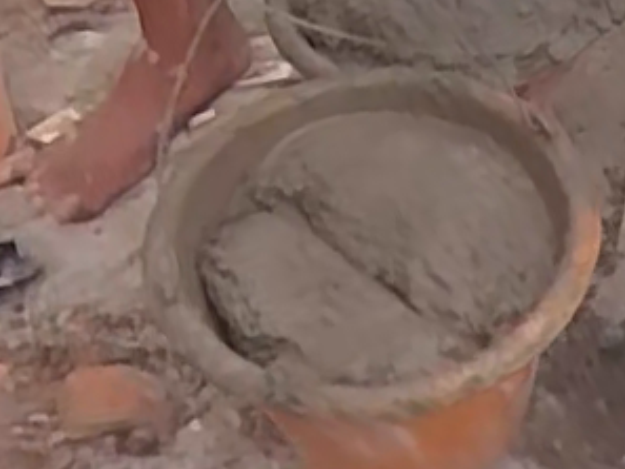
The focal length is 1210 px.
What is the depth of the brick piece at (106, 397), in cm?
80.6
